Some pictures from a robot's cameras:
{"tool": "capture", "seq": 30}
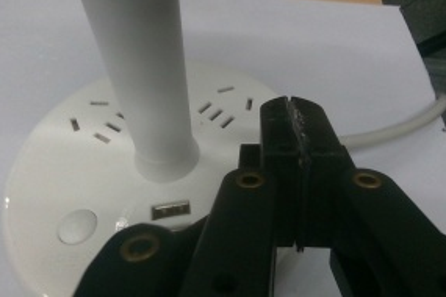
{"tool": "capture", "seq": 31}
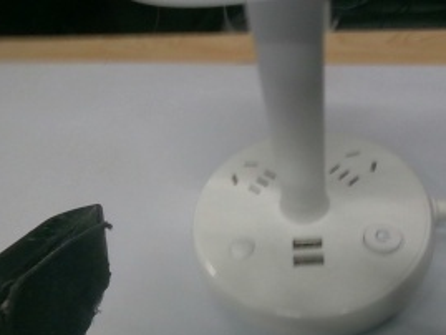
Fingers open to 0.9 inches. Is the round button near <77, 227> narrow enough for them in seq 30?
yes
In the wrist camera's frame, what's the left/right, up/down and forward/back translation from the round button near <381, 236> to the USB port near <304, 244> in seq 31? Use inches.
left: 1.3, down: 0.2, forward: 0.2
